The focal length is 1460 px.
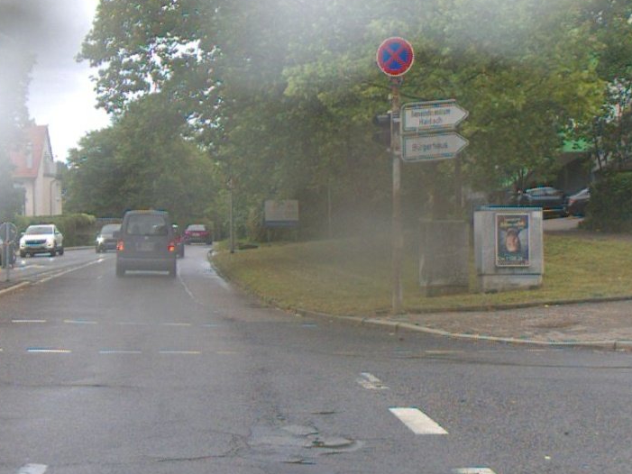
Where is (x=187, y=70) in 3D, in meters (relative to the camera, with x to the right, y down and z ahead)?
(-4.05, -5.02, 45.86)

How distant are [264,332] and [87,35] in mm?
27795

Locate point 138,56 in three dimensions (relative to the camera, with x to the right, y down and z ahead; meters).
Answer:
(-5.41, -5.23, 43.92)

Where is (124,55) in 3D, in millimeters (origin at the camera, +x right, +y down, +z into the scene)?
(-6103, -5511, 46071)

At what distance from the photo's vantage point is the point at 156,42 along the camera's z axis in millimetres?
44088

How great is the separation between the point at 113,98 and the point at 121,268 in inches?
323

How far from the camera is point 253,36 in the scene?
41.4 meters

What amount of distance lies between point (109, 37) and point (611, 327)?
2880 centimetres

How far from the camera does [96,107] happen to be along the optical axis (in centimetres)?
4669

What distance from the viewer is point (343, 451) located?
10083mm

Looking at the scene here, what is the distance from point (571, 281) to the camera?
85.8 ft

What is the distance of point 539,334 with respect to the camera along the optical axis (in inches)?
783

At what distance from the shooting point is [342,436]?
35.6 ft

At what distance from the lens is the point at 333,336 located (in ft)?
64.9

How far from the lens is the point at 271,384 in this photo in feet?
45.5

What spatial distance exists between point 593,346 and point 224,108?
26.1m
